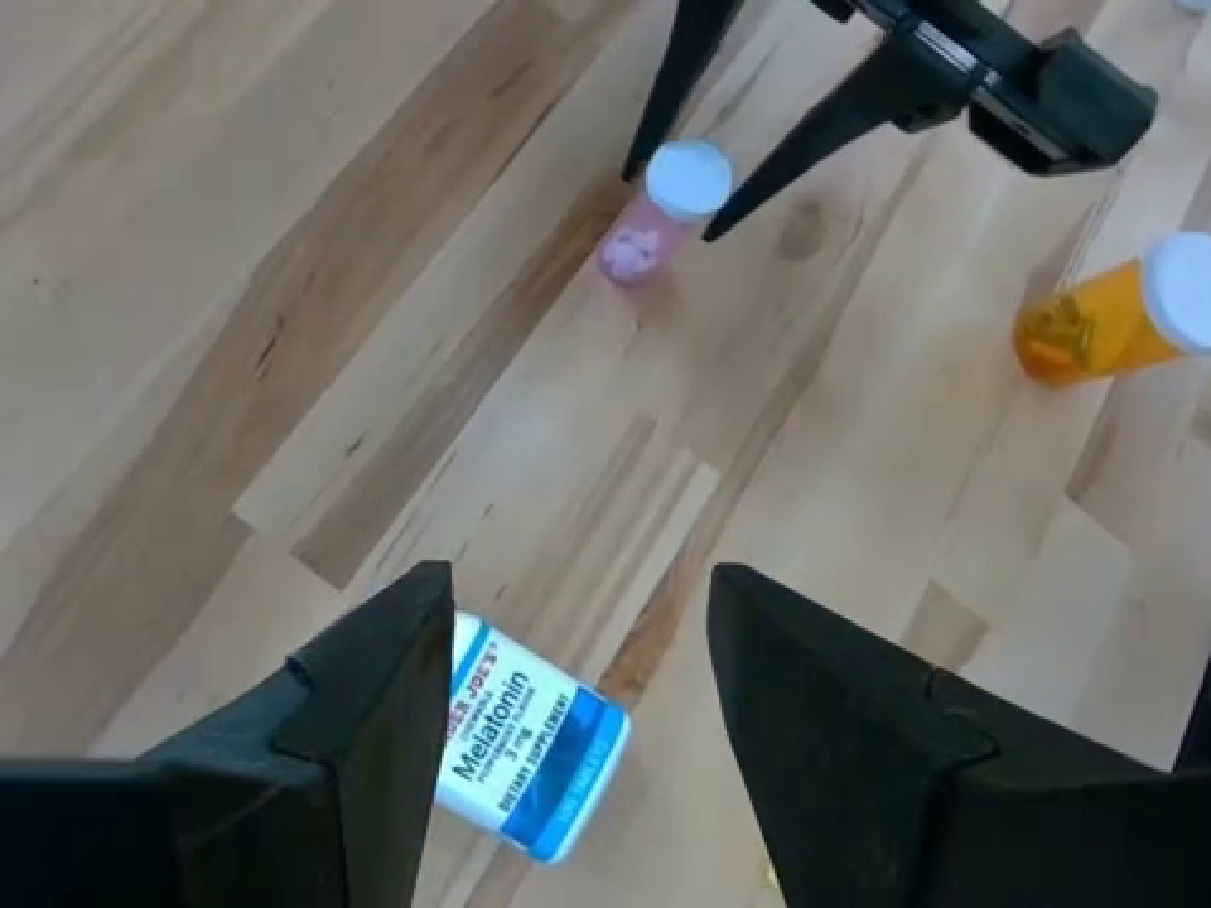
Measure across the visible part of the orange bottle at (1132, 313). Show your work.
Actual size ≈ 3.9 cm
Endpoints: (1122, 264), (1143, 366)
Size in the image = √((1143 − 1122)² + (366 − 264)²) = 104 px
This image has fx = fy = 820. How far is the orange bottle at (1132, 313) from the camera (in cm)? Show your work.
Distance from the camera = focal length × actual size / size in the image = 820 × 3.9 / 104 = 30.8 cm
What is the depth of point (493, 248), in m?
0.297
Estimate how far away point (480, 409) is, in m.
0.284
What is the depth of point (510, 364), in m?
0.290
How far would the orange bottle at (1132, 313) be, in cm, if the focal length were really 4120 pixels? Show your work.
Distance from the camera = focal length × actual size / size in the image = 4120 × 3.9 / 104 = 154.5 cm
